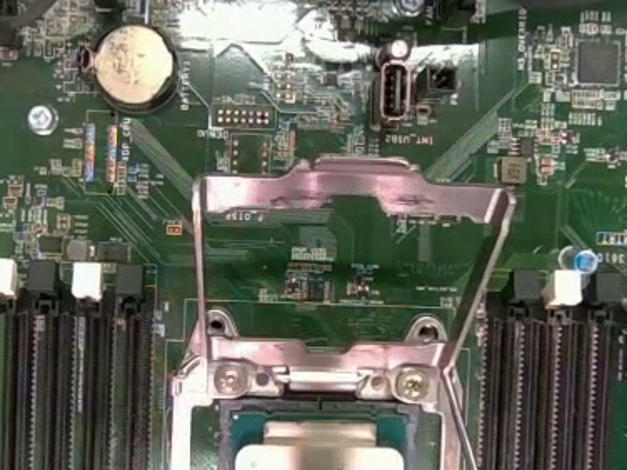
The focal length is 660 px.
From the camera's point of view, is the cpu at column 294, row 459 more than 4 in away? Reply YES or NO.
YES
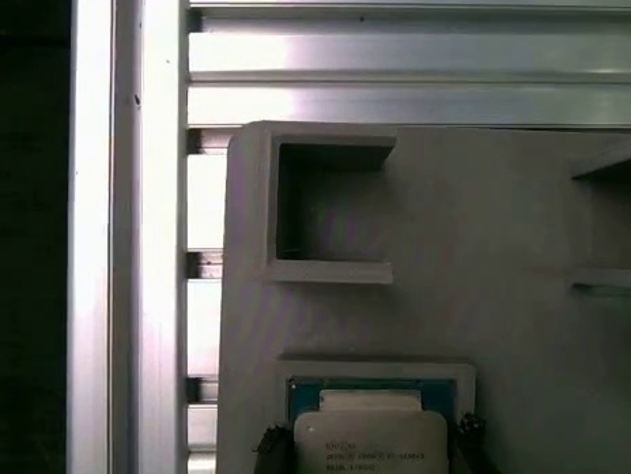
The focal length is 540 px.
From the camera's point of view, is the grey plastic fixture at column 501, row 239 more than 3 in away? Reply YES or NO.
YES
